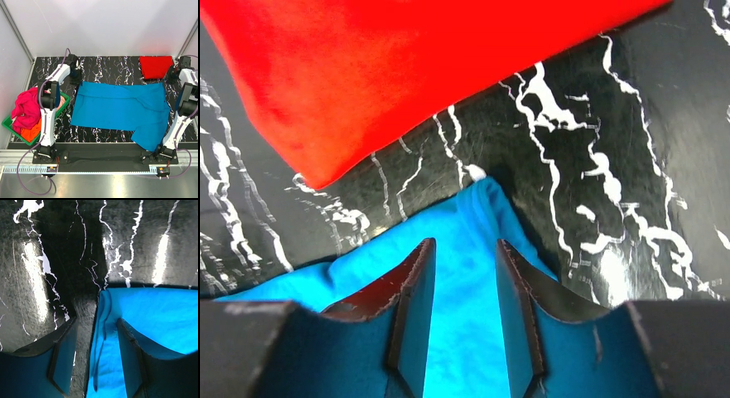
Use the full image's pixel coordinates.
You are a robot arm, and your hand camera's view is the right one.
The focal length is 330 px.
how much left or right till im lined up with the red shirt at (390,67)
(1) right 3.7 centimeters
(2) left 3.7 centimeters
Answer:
(2) left 3.7 centimeters
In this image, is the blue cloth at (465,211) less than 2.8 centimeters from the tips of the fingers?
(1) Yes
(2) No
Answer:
(2) No
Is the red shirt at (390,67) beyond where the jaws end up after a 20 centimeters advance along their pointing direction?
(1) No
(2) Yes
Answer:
(1) No
